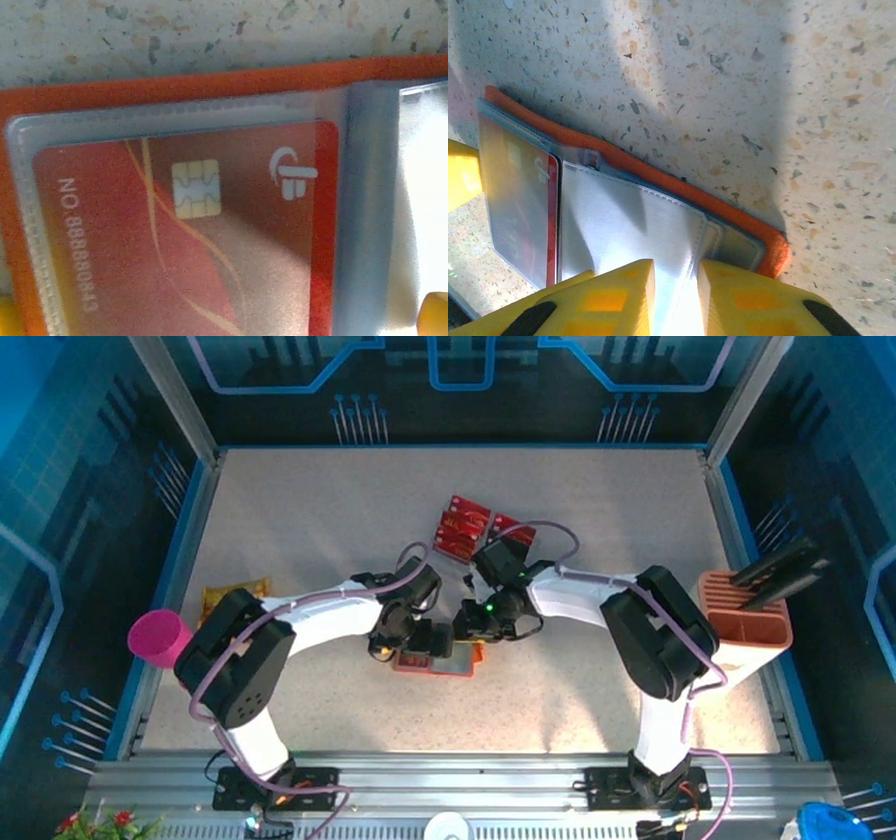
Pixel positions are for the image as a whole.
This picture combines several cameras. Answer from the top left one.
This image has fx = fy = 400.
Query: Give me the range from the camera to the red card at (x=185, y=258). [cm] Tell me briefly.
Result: Depth: 7.8 cm.
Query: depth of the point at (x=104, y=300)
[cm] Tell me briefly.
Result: 7.8 cm, roughly.
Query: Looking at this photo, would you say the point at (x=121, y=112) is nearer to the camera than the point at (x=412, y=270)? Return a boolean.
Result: true
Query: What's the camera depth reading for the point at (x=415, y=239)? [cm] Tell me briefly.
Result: That's 8.8 cm.
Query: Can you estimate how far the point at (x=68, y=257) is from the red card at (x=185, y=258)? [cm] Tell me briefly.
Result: Around 2.2 cm, point to point.
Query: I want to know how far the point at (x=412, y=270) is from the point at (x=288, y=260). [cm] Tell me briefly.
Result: Straight line: 3.1 cm.
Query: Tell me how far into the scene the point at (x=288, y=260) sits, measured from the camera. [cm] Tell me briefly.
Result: The point at (x=288, y=260) sits about 8.1 cm away.
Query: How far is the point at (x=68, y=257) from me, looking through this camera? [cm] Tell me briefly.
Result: About 7.4 cm.
